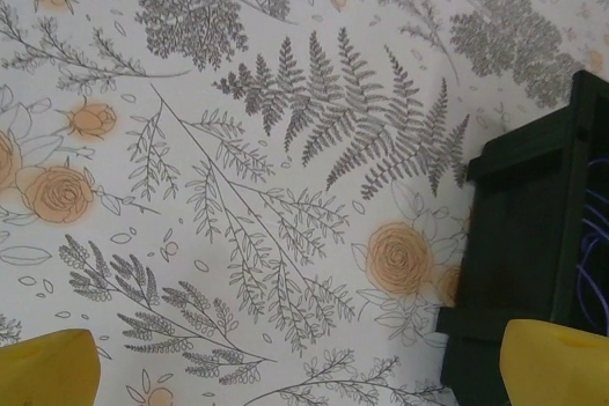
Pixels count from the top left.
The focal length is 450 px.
Hey, is the hand aimed at the black bin at pixel 522,251 to within about 5cm? Write 1 for yes and 0 for no. 0
